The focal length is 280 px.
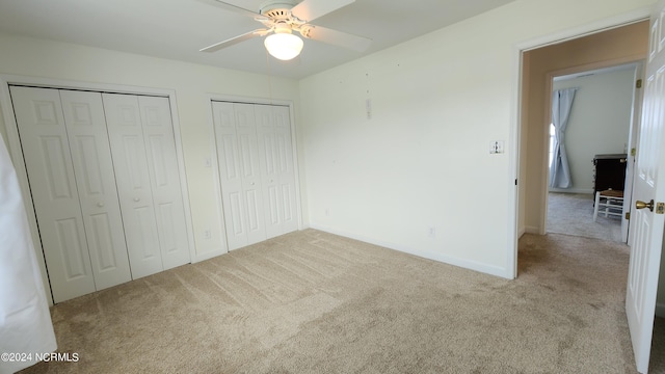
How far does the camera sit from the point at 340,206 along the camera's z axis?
4.09 meters

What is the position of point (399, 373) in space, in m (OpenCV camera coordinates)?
(0.39, 1.07, 1.61)

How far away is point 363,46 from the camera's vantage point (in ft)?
6.89

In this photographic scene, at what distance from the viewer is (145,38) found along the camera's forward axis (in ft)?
8.29

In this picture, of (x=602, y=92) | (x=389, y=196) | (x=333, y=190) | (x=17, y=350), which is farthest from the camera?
(x=602, y=92)

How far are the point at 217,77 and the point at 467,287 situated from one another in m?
3.59

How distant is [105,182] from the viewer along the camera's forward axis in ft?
9.20

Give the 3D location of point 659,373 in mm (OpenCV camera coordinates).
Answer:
(1758, 1003, 1509)

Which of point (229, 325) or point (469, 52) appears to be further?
point (469, 52)

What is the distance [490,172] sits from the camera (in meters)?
2.60

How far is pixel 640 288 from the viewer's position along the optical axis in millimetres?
1589

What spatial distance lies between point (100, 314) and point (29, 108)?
73.8 inches

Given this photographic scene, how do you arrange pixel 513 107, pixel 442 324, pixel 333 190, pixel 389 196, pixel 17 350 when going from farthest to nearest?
pixel 333 190 → pixel 389 196 → pixel 513 107 → pixel 442 324 → pixel 17 350

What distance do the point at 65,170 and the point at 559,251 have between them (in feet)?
16.8

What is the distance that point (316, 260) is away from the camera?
3287 mm

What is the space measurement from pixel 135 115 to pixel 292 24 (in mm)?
2174

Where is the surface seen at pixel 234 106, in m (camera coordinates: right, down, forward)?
(-1.29, -1.06, 3.68)

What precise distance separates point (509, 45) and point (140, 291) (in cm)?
407

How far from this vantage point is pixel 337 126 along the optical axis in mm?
3908

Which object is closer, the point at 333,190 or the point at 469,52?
the point at 469,52

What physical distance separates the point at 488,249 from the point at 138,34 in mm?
3739

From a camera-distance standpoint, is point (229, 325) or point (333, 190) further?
point (333, 190)

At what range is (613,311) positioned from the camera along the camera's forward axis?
6.69ft
